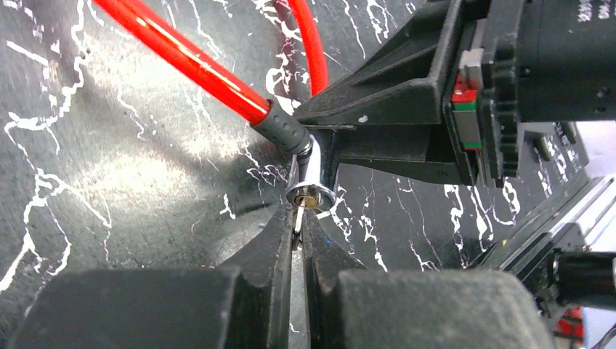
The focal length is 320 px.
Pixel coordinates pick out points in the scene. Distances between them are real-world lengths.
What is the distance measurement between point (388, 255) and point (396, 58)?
0.520 feet

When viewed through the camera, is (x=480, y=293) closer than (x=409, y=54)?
Yes

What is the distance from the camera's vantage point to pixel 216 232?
18.6 cm

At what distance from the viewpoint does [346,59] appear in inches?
10.58

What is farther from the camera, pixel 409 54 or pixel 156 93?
pixel 156 93

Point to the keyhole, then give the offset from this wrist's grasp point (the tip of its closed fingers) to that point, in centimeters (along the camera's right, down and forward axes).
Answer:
[309, 198], offset (0.6, -0.8, 0.1)

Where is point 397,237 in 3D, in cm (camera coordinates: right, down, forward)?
(7.9, 5.0, 26.1)

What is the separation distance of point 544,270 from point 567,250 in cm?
4.6

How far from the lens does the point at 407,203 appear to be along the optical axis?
10.83 inches

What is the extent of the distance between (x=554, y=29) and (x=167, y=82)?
188mm

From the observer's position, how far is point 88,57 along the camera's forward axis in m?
0.17

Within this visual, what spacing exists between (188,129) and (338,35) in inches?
6.19

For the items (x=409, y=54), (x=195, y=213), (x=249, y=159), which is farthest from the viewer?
(x=249, y=159)

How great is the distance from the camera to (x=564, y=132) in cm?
48.2

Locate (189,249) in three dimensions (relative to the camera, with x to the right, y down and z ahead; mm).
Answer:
(-64, 40, 177)

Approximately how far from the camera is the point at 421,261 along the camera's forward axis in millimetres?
270

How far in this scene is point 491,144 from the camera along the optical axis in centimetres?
12.3

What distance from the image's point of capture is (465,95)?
112mm

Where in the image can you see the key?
(298, 219)
